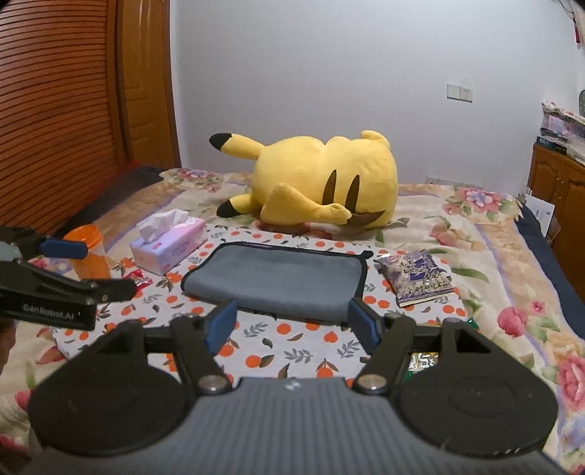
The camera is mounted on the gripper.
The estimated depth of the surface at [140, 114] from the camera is 1.48 meters.
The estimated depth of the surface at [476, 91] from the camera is 1.17 meters.
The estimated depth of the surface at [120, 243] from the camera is 0.60 meters.
